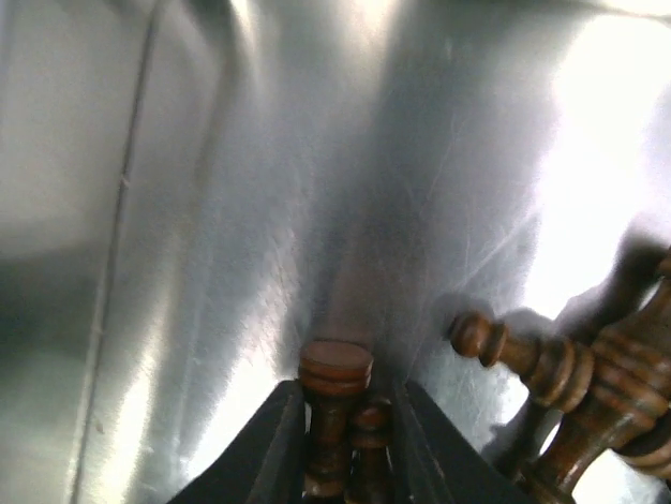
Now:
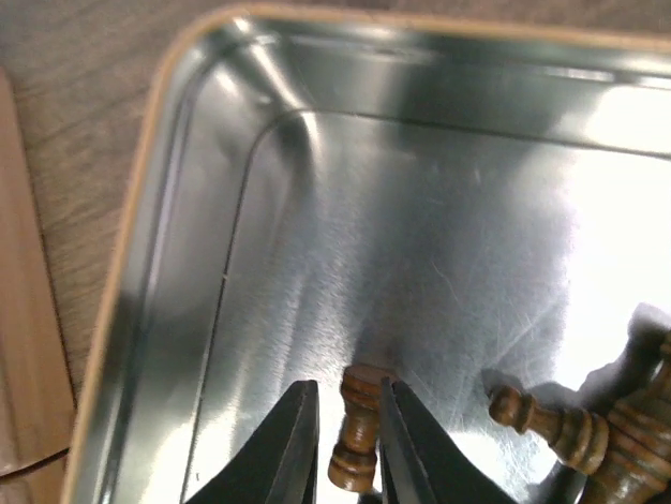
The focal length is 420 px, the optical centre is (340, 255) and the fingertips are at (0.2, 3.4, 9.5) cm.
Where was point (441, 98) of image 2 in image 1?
out of view
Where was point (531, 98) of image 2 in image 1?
out of view
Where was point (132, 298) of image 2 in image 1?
out of view
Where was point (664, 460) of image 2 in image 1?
[656, 394]
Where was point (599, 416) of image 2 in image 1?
[583, 345]
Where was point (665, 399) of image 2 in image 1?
[662, 323]
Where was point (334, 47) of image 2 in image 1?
out of view
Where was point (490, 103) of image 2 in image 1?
out of view
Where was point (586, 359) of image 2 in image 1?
[567, 285]
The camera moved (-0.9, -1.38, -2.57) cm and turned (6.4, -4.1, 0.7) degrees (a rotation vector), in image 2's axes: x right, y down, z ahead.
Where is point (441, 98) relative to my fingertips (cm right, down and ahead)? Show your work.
Match in image 1: out of view, so can't triangulate
Depth ≈ 10.6 cm
Right of the camera = (x - centre x) · depth / focal length = (441 - 340) · 10.6 / 420 = 2.5 cm
Down from the camera = (y - centre y) · depth / focal length = (98 - 255) · 10.6 / 420 = -4.0 cm
From the fingertips = (right, down, depth) - fingertips = (2.5, -4.0, 10.6) - (0.2, 3.4, 9.5) = (2.3, -7.4, 1.1) cm
Would the fingertips close on that exact spot? no
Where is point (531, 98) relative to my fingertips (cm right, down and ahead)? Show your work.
Match in image 1: out of view, so can't triangulate
Depth ≈ 9.6 cm
Right of the camera = (x - centre x) · depth / focal length = (531 - 340) · 9.6 / 420 = 4.4 cm
Down from the camera = (y - centre y) · depth / focal length = (98 - 255) · 9.6 / 420 = -3.6 cm
From the fingertips = (right, down, depth) - fingertips = (4.4, -3.6, 9.6) - (0.2, 3.4, 9.5) = (4.2, -7.0, 0.1) cm
Would the fingertips close on that exact spot? no
